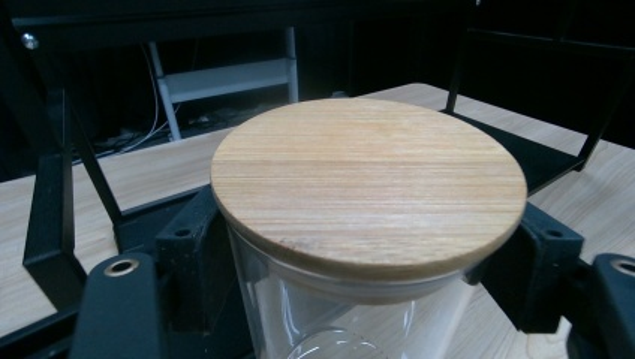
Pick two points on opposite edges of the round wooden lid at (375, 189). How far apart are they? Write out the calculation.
Actual size ≈ 6.8 cm
Opposite edges: (213, 189), (524, 189)
Size in pixels = 524 − 213 = 311 px
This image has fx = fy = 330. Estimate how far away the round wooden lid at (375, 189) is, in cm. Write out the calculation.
Depth = focal length × actual size ÷ size in pixels = 330 × 6.8 ÷ 311 = 7.2 cm
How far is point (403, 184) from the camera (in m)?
0.07
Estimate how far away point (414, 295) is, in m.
0.06
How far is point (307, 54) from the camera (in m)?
2.33
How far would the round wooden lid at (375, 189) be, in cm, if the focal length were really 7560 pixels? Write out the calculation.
Depth = focal length × actual size ÷ size in pixels = 7560 × 6.8 ÷ 311 = 165.3 cm
